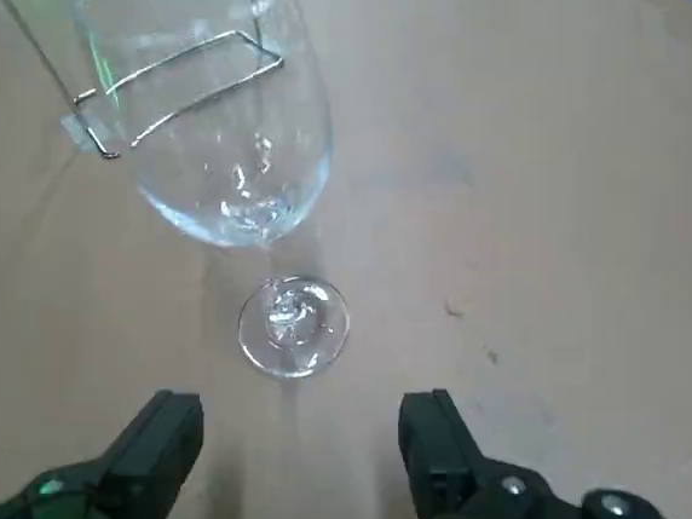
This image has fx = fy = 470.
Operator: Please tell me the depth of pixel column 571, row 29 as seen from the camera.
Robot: I'd estimate 46.6 centimeters.
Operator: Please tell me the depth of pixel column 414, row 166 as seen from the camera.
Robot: I'd estimate 36.4 centimeters.
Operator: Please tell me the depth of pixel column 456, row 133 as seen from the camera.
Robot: I'd estimate 38.3 centimeters.
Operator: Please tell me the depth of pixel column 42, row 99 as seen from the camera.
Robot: I'd estimate 46.3 centimeters.
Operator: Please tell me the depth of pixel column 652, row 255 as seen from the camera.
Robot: I'd estimate 29.7 centimeters.
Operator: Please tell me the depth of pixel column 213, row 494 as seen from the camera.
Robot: I'd estimate 23.0 centimeters.
